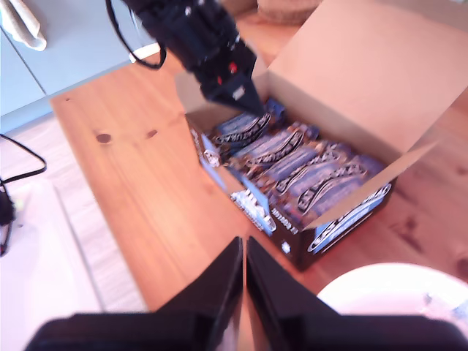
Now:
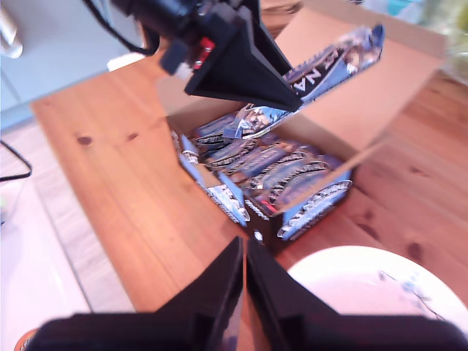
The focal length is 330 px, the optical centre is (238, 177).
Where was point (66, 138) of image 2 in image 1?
[85, 135]
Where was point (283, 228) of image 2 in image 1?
[314, 242]
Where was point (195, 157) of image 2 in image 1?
[216, 158]
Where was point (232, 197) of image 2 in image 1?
[256, 203]
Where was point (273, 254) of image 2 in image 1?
[300, 269]
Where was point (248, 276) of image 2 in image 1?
on the gripper
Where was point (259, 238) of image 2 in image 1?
[287, 250]
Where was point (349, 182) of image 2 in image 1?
[388, 186]
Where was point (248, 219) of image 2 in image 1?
[275, 228]
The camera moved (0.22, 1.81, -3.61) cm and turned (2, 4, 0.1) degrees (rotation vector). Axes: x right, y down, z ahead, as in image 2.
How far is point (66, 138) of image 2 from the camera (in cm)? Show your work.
In image 1: (85, 135)
Lens distortion: small
Corrected for the turn = (85, 135) rotated by (-2, -4, -0.1) degrees = (57, 146)
Parallax in x = 57 - 66 = -9 px, too small to triangulate
Depth ≈ 59.3 cm
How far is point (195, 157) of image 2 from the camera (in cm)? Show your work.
In image 1: (216, 158)
Lens distortion: small
Corrected for the turn = (216, 158) rotated by (-2, -4, -0.1) degrees = (193, 170)
Parallax in y = 170 - 157 = 13 px
Pixels from centre = 170 - 177 = -7 px
Depth = (focal length * move down - pixels from centre * move ahead) / parallax = (330 * 1.81 - (-7) * (-3.61)) / 13 = (597.3 - 25.27) / 13 = 572.03 / 13 = 44.0 cm
